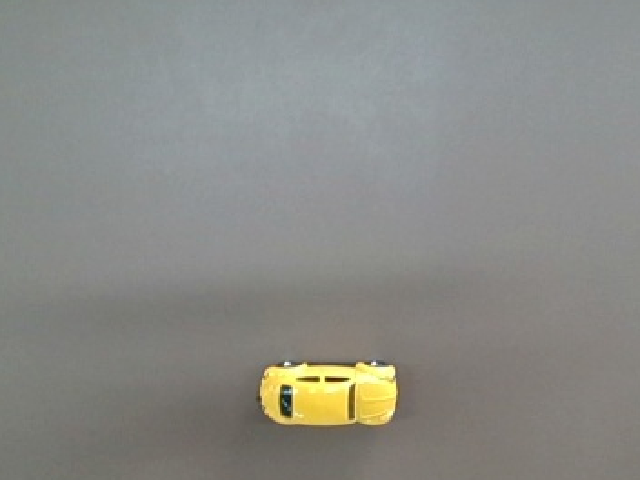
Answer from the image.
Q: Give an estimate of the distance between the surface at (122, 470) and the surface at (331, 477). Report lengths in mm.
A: 172mm.
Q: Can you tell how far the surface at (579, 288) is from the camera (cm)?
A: 56.3cm.
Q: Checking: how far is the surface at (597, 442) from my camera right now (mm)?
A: 573mm.
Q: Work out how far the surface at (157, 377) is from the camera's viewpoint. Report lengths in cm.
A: 55.6cm.
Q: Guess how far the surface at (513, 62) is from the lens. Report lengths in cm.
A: 54.9cm.
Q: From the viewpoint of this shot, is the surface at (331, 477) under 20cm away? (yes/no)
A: No.
